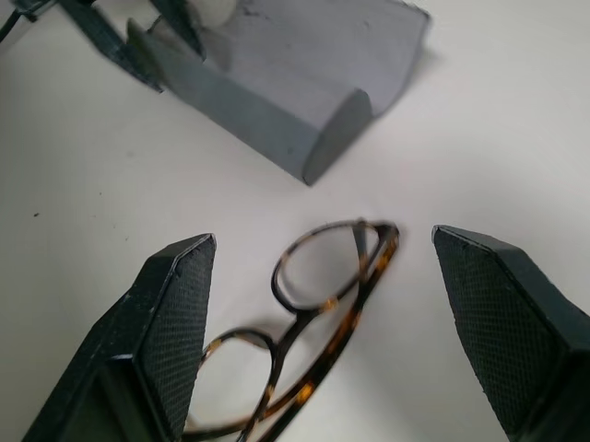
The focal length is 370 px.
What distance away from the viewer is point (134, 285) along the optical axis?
2.71 inches

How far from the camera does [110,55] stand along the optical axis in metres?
0.206

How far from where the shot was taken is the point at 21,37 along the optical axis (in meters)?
0.303

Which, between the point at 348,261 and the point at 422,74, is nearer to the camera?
the point at 348,261

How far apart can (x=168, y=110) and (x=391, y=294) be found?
178 millimetres

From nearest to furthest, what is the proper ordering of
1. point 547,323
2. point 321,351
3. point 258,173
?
point 547,323 → point 321,351 → point 258,173

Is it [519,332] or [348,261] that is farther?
[348,261]

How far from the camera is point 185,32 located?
212 millimetres

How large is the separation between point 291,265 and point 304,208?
3.3cm

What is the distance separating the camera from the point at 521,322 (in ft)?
0.212

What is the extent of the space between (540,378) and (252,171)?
0.165m

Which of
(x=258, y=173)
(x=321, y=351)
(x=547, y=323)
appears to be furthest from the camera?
(x=258, y=173)

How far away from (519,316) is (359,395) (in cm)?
8.3

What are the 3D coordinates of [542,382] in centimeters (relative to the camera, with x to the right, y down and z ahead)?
(4.2, 2.7, 6.0)

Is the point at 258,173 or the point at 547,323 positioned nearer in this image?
the point at 547,323

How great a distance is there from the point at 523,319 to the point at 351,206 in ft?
0.390

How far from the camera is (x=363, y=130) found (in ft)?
0.678

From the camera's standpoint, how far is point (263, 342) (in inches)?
5.83

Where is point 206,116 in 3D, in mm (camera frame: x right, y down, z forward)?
(-51, -63, 221)

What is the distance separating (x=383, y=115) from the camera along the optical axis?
21.0 centimetres

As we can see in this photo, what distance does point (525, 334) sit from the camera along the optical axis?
2.52 inches

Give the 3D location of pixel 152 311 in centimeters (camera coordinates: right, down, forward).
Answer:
(-2.4, 1.6, 6.3)

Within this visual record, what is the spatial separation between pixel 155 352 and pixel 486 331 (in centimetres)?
6.5
